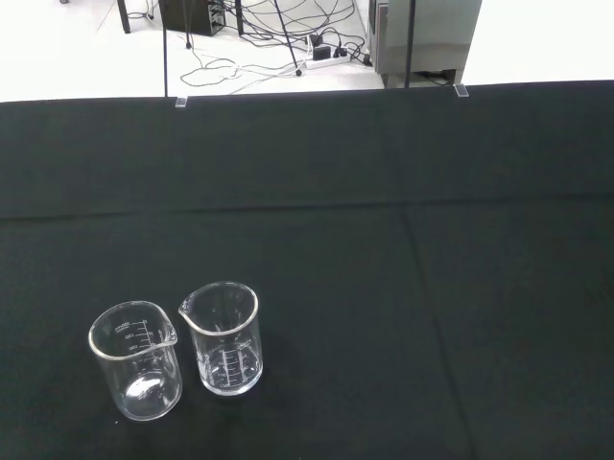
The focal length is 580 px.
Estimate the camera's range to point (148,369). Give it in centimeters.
Around 53.5 centimeters
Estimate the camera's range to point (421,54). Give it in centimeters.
Around 230.5 centimeters
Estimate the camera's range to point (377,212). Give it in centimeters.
Around 79.1 centimeters
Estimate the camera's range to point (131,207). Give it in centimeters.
Around 80.3 centimeters
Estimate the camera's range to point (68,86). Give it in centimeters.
Around 246.4 centimeters
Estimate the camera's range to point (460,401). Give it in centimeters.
Around 56.9 centimeters
